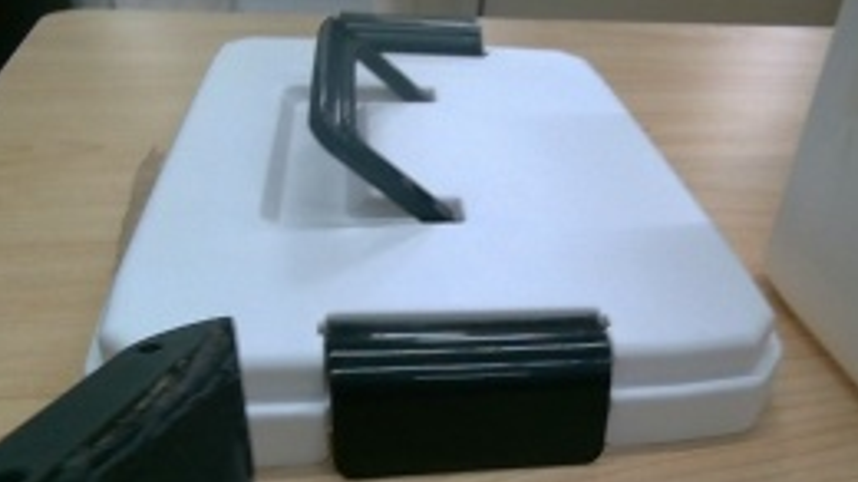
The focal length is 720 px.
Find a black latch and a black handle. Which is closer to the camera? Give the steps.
Black latch: at (466, 391), depth ≈ 16.6 cm
Black handle: at (348, 37), depth ≈ 25.6 cm
Compare the depths: 16.6 < 25.6
Answer: black latch
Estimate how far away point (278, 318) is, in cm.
17.0
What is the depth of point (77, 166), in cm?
27.2
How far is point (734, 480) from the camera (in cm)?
18.1
